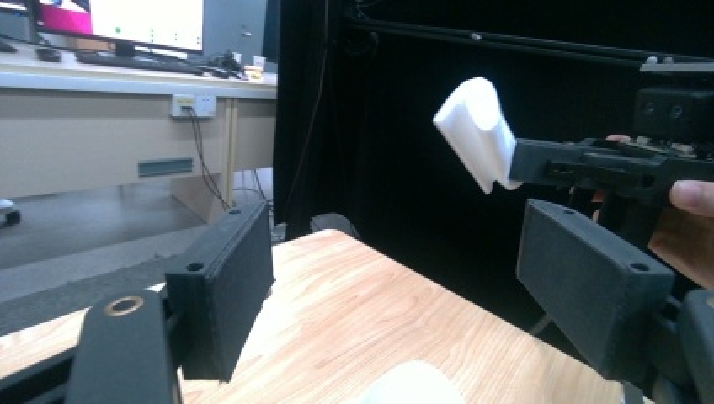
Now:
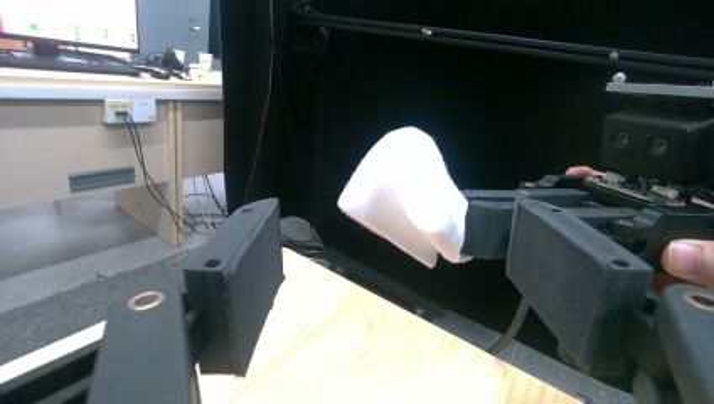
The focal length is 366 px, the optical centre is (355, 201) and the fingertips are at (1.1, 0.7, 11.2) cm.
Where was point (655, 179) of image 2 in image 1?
[674, 138]
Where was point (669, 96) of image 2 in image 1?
[687, 72]
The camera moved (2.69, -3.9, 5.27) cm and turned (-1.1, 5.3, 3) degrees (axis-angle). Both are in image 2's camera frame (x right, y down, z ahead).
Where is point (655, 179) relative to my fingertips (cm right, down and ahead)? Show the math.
In image 1: (674, 138)
Lens distortion: small
Without the rotation = (674, 138) rotated by (1.1, -5.3, -3) degrees = (616, 121)
Parallax in y = 121 - 179 = -58 px
Pixels from centre = 121 - 201 = -80 px
Depth = (focal length · move down - pixels from centre · move ahead) / parallax = (366 · (-3.9) - (-80) · 5.27) / (-58) = (-1427.4 - (-421.6)) / (-58) = -1005.8 / (-58) = 17.3 cm
Right of the camera ≈ 14.4 cm
Down from the camera ≈ -1.1 cm
From the fingertips = (right, down, depth) - fingertips = (14.4, -1.1, 17.3) - (1.1, 0.7, 11.2) = (13.3, -1.8, 6.1) cm
If I closed now, would that point be between the fingertips? no
